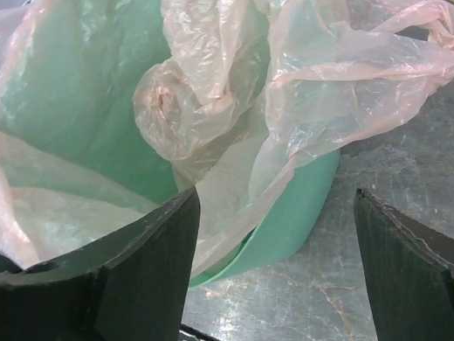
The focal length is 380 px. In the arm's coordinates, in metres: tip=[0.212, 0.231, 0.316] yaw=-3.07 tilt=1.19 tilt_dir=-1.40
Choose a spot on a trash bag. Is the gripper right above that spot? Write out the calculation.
Trash bag: pixel (203, 61)
Where the gripper would land: (338, 243)
Error right in the image ≈ -0.068 m
Error up in the image ≈ 0.108 m
Image right, in the arm's axes = (cos(yaw), sin(yaw)) = (cos(-3.07), sin(-3.07)) = (-0.997, -0.072)
Image up, in the arm's axes = (-sin(yaw), cos(yaw)) = (0.072, -0.997)
Move = error right * image right + error up * image up = -0.068 * (-0.997, -0.072) + 0.108 * (0.072, -0.997) = (0.076, -0.103) m
Goal = tip + move = (0.212, 0.231) + (0.076, -0.103) = (0.288, 0.128) m
Distance to move = sqrt(0.076^2 + (-0.103)^2) = 0.128 m
Lined up (within 0.02 m)? 0.128 >= 0.02, so no
